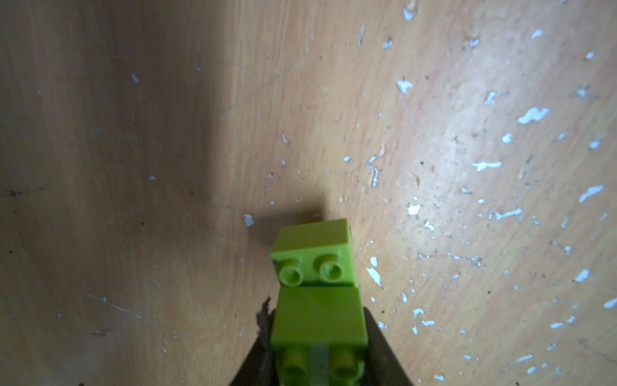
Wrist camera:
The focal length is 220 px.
Up/down to aim the fingers at the lime green studded plastic brick at (311, 255) (camera frame) = up
